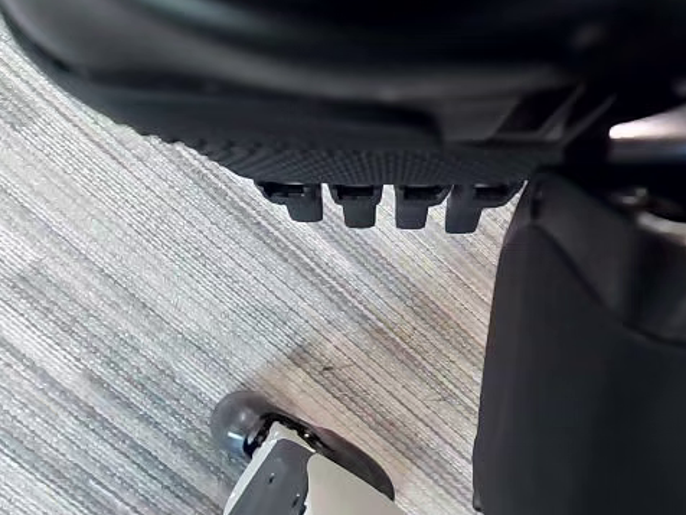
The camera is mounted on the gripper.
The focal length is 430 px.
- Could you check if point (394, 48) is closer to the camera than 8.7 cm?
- yes
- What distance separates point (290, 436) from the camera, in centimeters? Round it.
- 40 cm
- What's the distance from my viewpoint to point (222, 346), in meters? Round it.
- 0.45 m
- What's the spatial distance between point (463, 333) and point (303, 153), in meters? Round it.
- 0.46 m
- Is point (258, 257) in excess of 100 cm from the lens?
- no
